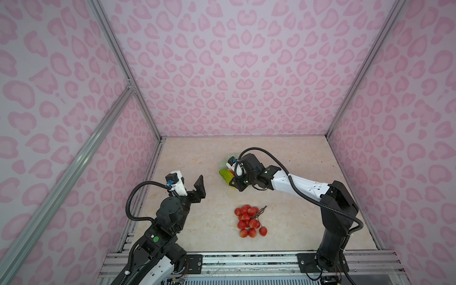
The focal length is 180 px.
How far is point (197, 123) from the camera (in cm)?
118.3
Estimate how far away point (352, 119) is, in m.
1.036
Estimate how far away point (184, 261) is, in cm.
68.3
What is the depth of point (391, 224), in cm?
79.6
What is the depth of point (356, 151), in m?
1.018
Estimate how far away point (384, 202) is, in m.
0.834
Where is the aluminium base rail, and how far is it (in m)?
(275, 264), 0.760 m
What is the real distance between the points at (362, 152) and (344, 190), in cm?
61.4
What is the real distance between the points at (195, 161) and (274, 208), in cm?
53.6
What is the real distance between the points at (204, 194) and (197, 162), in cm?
47.1
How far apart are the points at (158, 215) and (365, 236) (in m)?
0.910
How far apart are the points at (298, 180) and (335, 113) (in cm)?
80.0
